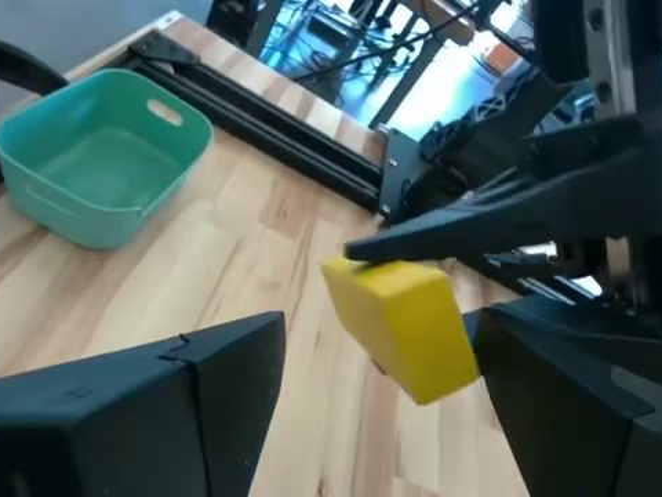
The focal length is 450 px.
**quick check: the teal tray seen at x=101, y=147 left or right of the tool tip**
Left.

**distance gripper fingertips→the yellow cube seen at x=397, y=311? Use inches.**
~0.9 inches.

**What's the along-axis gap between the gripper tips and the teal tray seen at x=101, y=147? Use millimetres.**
~302 millimetres.

